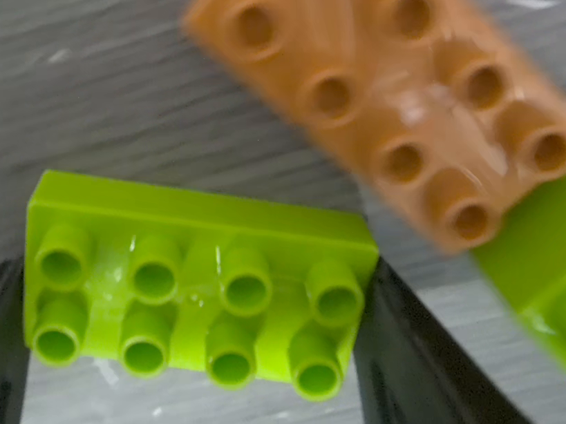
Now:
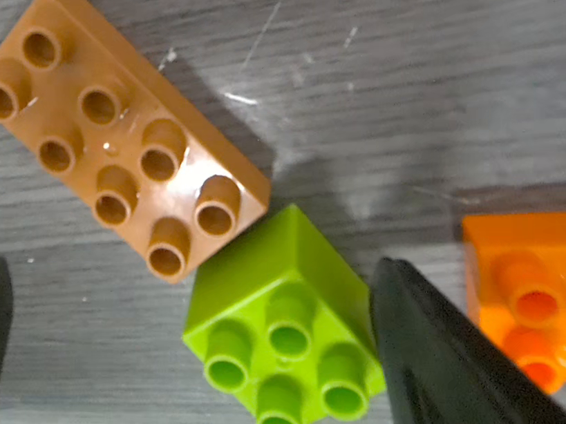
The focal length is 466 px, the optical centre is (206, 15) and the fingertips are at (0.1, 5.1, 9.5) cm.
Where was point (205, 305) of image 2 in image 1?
[538, 267]
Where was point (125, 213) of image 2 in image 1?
[422, 164]
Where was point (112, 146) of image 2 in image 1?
[410, 71]
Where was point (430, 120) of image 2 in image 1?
out of view
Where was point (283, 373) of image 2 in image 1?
out of view
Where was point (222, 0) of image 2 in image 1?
out of view
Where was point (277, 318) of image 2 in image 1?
out of view
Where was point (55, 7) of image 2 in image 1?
out of view
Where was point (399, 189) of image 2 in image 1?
out of view
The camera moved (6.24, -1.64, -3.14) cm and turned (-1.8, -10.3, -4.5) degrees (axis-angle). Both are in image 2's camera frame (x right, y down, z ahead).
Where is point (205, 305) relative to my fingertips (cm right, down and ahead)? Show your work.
In image 1: (538, 267)
Lens distortion: small
Without the rotation = (538, 267) rotated by (1.8, 10.3, 4.5) degrees = (651, 319)
Disparity in x = 651 − 205 = 446 px
Pixels from centre = 651 − 206 = 445 px
Depth = (focal length × move right − pixels from centre × move ahead) / disparity = (466 × 6.24 − 445 × (-3.14)) / 446 = (2907.84 − (-1397.3)) / 446 = 4305.14 / 446 = 9.7 cm
Right of the camera ≈ 0.0 cm
Down from the camera ≈ 5.6 cm
From the fingertips = (right, down, depth) − fingertips = (0.0, 5.6, 9.7) − (0.1, 5.1, 9.5) = (-0.1, 0.5, 0.2) cm
Between the fingers? yes
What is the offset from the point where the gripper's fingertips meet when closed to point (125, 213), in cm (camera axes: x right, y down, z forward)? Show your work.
In image 1: (422, 164)
Lens distortion: small
Without the rotation = (422, 164) rotated by (1.8, 10.3, 4.5) degrees = (517, 184)
Disparity in x = 517 − 125 = 392 px
Pixels from centre = 517 − 206 = 311 px
Depth = (focal length × move right − pixels from centre × move ahead) / disparity = (466 × 6.24 − 311 × (-3.14)) / 392 = (2907.84 − (-976.54)) / 392 = 3884.38 / 392 = 9.9 cm
Right of the camera ≈ -1.7 cm
Down from the camera ≈ 3.9 cm
From the fingertips = (right, down, depth) − fingertips = (-1.7, 3.9, 9.9) − (0.1, 5.1, 9.5) = (-1.8, -1.2, 0.4) cm
Between the fingers? maybe
